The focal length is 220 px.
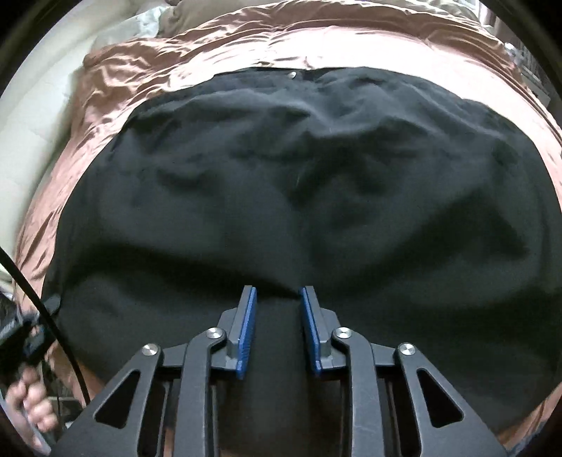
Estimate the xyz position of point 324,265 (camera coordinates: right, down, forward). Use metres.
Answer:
(0.025, 0.017, 0.116)

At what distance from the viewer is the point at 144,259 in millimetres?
123

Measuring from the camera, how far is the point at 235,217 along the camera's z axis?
12.7cm

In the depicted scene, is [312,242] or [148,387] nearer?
[148,387]

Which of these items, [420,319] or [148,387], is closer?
[148,387]

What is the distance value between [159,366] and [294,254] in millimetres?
87

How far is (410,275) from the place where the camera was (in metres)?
0.10

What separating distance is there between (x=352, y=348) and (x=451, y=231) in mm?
100

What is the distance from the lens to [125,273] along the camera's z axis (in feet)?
0.40

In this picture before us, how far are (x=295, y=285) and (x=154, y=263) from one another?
89 millimetres

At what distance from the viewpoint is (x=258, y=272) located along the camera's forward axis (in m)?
0.12

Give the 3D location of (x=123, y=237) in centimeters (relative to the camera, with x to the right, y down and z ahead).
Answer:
(-10.9, 0.2, 12.5)

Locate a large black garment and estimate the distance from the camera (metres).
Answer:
(299,183), 0.132 metres

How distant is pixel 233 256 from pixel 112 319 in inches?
3.88

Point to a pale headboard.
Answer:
(32, 116)

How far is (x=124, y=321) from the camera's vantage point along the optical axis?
108mm

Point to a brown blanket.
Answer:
(116, 70)

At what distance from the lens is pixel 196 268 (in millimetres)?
118

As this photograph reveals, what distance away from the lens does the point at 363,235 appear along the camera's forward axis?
116 millimetres

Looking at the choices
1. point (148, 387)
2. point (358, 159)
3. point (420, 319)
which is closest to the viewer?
point (148, 387)
